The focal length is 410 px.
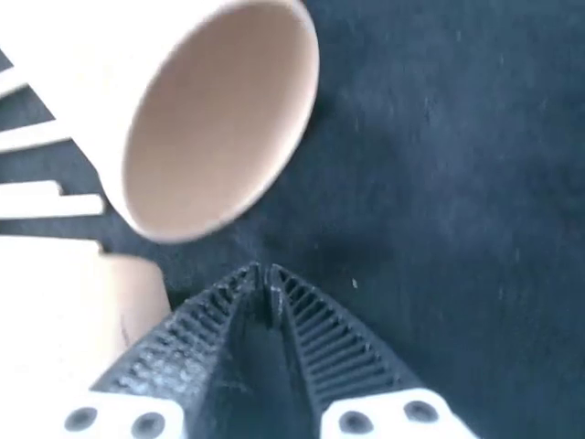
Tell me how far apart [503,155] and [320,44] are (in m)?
0.07

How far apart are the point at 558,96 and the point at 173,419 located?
0.15m

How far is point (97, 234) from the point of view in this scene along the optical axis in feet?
0.53

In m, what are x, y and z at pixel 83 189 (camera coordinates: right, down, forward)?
(-0.079, -0.009, 0.162)

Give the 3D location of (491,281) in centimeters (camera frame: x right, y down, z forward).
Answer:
(6.7, 2.2, 13.7)

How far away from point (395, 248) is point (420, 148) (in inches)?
1.41

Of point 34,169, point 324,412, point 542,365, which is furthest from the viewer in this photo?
point 34,169

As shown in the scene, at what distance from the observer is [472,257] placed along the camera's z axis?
138mm

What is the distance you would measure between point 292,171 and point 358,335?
0.227 ft

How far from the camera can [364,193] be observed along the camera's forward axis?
0.479 feet

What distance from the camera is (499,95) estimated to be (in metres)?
0.14

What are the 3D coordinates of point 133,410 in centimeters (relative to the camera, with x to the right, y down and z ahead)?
(-2.7, 3.5, 7.5)

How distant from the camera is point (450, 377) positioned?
0.14m

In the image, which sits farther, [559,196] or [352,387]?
[559,196]

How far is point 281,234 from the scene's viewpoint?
0.15m

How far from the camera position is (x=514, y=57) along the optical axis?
5.58 inches

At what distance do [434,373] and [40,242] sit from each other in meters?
0.15

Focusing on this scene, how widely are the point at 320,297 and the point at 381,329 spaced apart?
0.04m

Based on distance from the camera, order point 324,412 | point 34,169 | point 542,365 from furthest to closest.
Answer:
point 34,169 > point 542,365 > point 324,412

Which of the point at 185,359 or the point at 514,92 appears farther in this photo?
the point at 514,92

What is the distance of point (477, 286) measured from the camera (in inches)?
5.40

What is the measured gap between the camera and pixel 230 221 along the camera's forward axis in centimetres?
14.9

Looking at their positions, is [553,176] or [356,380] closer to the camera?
[356,380]
